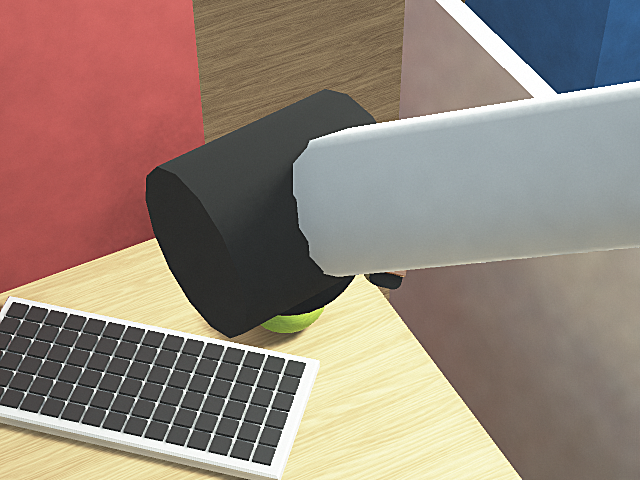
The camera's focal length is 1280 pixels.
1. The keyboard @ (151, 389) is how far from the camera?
1.12 m
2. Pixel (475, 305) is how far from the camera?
1.33 m
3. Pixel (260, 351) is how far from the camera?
1.15 m
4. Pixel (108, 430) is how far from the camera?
1.09 m
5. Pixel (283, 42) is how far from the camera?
2.79 m
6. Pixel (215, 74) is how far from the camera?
2.71 m
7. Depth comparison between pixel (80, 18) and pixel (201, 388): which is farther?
Pixel (80, 18)
